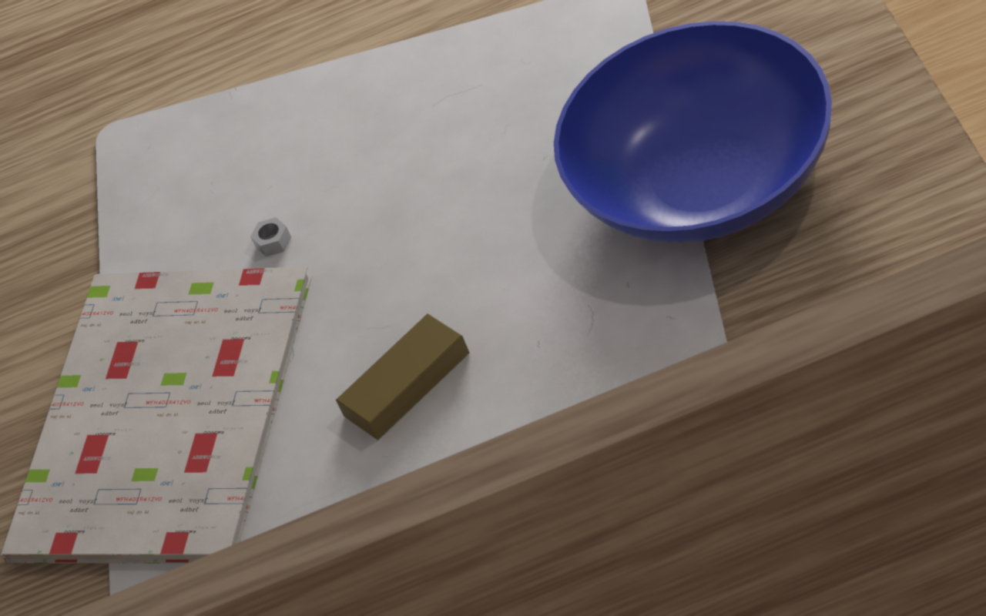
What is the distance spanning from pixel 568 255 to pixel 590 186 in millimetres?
41

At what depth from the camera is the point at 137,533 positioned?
145.5 centimetres

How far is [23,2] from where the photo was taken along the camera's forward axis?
178.7 cm

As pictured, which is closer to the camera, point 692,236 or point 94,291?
point 692,236

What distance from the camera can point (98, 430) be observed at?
4.956 ft

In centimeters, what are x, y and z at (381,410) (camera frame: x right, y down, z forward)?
(-6.0, 5.5, 145.7)

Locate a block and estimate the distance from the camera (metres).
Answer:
(402, 376), 1.468 metres

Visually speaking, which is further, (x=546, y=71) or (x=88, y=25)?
(x=88, y=25)

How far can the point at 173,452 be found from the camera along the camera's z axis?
4.875 feet

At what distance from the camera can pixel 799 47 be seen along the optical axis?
151.0 cm

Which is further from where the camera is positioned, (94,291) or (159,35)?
(159,35)

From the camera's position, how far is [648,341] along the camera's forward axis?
4.791 feet

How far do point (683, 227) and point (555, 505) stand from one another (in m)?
0.638

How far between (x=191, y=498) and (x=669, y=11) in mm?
423

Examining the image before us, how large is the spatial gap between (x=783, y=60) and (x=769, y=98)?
2.3 cm

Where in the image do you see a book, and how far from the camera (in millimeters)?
[159,417], 1505 millimeters

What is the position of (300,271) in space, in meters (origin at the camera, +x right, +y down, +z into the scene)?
(-0.111, -0.021, 1.548)

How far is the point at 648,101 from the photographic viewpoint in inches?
61.21

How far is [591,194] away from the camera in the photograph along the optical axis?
1510 millimetres
